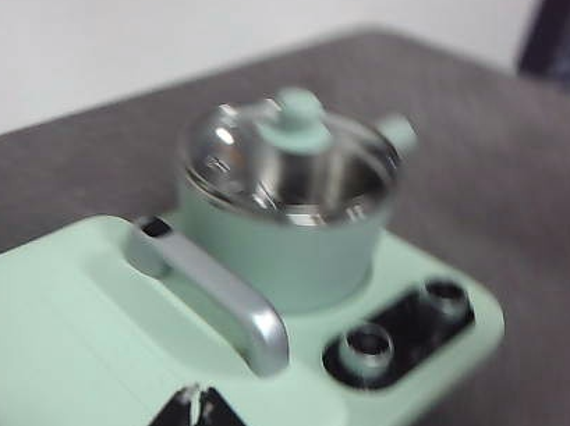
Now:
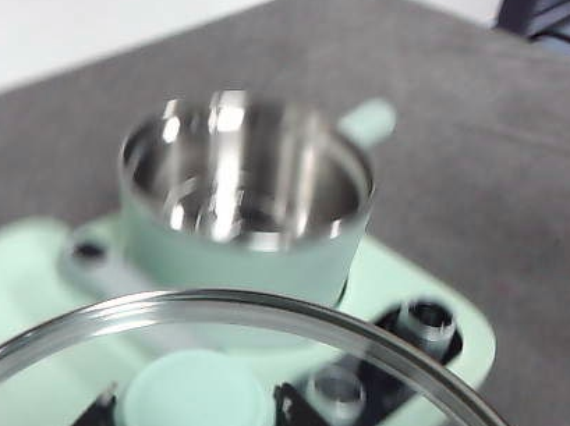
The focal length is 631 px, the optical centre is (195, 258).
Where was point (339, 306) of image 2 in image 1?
[365, 286]
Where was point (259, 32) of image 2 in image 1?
[290, 69]
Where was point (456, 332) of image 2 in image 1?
[468, 305]
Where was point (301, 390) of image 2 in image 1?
[335, 347]
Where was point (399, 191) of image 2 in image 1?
[419, 203]
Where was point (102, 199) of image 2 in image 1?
[152, 207]
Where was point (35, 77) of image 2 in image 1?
[90, 106]
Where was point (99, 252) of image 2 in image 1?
[163, 231]
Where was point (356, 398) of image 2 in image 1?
[385, 350]
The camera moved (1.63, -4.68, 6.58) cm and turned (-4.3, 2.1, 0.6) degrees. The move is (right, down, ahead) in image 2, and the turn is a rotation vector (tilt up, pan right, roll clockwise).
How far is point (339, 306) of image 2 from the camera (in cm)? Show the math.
In image 1: (365, 286)
Lens distortion: small
Without the rotation = (365, 286) rotated by (4.3, -2.1, -0.6) degrees = (340, 237)
Parallax in y = 237 - 306 = -69 px
Pixels from centre = 237 - 258 = -21 px
Depth = (focal length · move down - pixels from centre · move ahead) / parallax = (631 · (-4.68) - (-21) · 6.58) / (-69) = (-2953.08 - (-138.18)) / (-69) = -2814.9 / (-69) = 40.8 cm
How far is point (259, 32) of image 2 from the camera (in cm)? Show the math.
In image 1: (290, 69)
Lens distortion: small
Without the rotation = (290, 69) rotated by (4.3, -2.1, -0.6) degrees = (266, 16)
Parallax in y = 16 - 32 = -16 px
Pixels from centre = 16 - 258 = -242 px
Depth = (focal length · move down - pixels from centre · move ahead) / parallax = (631 · (-4.68) - (-242) · 6.58) / (-16) = (-2953.08 - (-1592.36)) / (-16) = -1360.72 / (-16) = 85.0 cm
